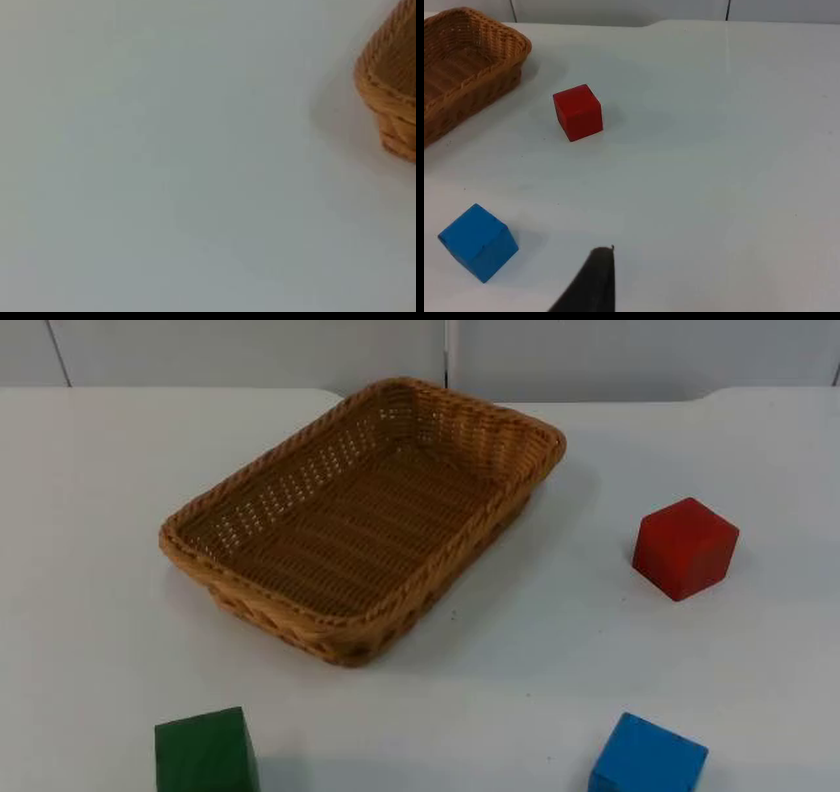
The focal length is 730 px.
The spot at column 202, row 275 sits 461mm from the camera.
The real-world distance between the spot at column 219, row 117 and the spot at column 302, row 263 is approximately 142mm.
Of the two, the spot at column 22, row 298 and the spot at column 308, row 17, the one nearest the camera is the spot at column 22, row 298.
